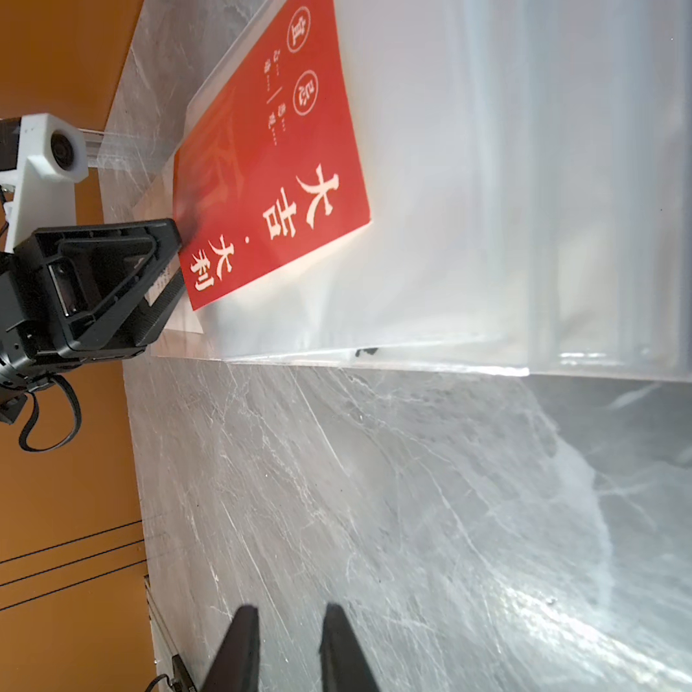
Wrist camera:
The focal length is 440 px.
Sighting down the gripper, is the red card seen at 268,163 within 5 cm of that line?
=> nope
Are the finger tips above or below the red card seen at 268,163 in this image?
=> The finger tips appear below the red card seen at 268,163 in the image.
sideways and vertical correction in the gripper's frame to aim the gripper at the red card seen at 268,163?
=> The gripper should go 1.0 cm left and 8.1 cm up.
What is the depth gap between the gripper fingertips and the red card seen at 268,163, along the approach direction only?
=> About 15.4 cm along the axis.
